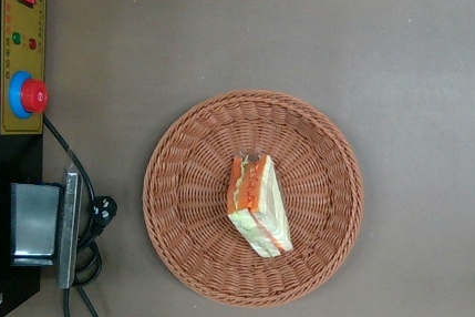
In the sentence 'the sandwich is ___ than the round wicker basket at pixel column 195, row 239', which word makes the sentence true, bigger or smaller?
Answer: smaller
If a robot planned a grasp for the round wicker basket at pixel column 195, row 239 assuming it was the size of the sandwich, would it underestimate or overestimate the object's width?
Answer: underestimate
